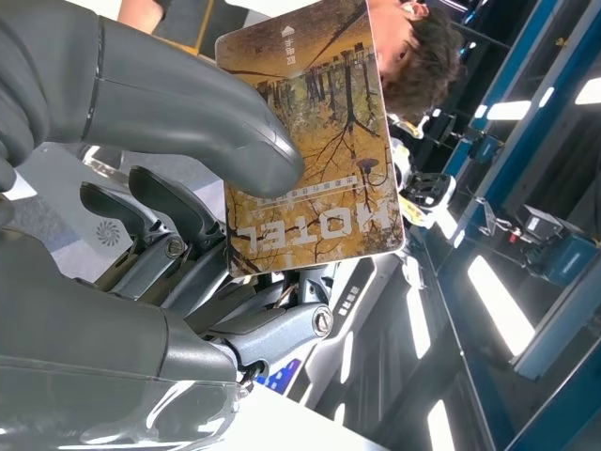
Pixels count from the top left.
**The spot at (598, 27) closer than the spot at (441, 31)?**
No.

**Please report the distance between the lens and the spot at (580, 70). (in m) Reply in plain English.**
The depth of the spot at (580, 70) is 3.31 m.

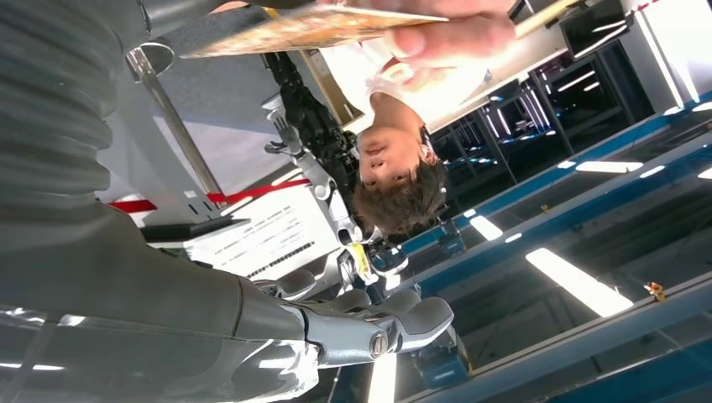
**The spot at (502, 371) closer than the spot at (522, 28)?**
Yes.

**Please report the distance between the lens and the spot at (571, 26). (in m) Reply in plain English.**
The depth of the spot at (571, 26) is 2.38 m.

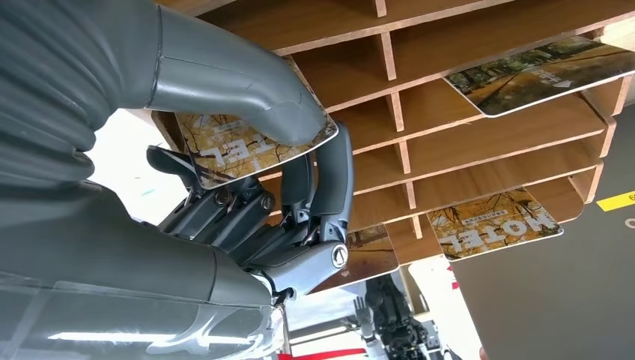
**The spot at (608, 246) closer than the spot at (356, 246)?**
No.

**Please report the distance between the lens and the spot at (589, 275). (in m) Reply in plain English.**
The depth of the spot at (589, 275) is 0.25 m.

